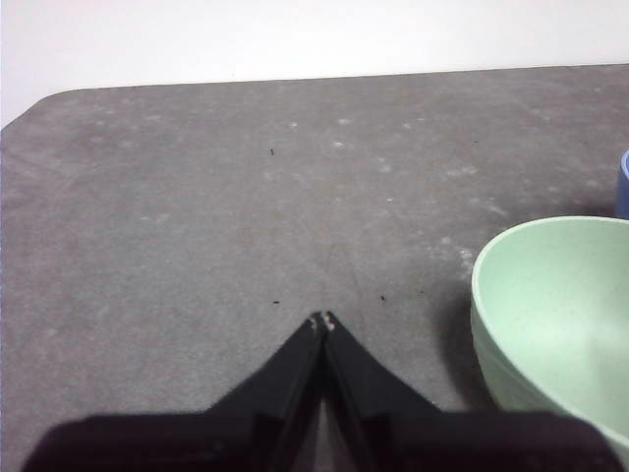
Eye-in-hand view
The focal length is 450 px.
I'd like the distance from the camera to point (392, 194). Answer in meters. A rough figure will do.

0.43 meters.

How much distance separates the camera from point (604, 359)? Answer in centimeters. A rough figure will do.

25 centimeters.

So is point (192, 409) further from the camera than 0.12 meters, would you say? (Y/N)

Y.

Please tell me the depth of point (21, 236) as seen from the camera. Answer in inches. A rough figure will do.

15 inches.

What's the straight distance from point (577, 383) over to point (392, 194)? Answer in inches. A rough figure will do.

9 inches.

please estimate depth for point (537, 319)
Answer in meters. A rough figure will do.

0.26 meters.

